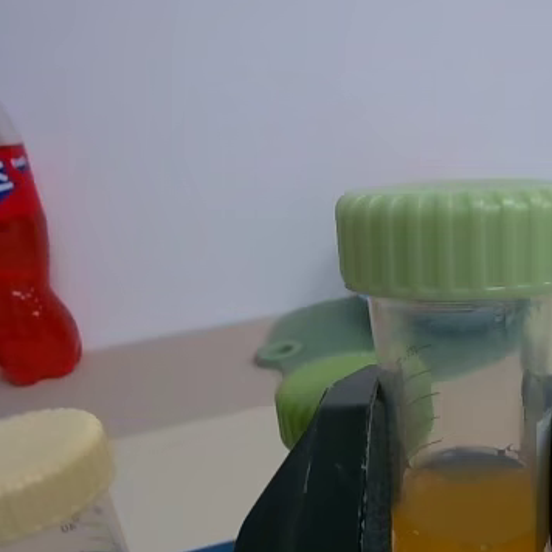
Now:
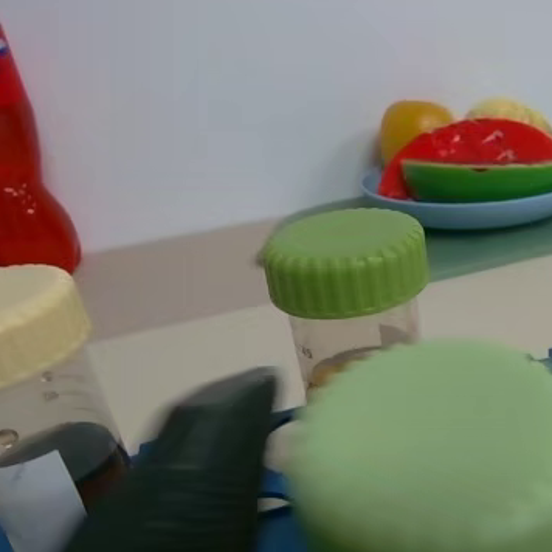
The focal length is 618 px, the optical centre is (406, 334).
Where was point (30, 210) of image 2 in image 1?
[36, 312]
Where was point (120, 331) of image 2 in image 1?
[119, 433]
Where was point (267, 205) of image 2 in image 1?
[264, 304]
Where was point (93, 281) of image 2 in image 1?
[93, 379]
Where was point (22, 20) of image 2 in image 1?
[42, 138]
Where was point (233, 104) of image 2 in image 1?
[235, 211]
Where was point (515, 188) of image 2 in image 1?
hidden
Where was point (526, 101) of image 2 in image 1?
hidden
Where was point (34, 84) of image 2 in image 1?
[48, 194]
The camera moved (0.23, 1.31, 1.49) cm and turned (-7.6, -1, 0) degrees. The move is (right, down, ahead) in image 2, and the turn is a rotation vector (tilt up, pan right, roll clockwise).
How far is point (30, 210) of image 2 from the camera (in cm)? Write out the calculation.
In image 1: (36, 312)
Lens distortion: too large to triangulate
Estimated depth ≈ 45.2 cm
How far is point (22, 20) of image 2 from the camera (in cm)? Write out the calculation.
In image 1: (42, 138)
Lens distortion: too large to triangulate
Estimated depth ≈ 43.3 cm
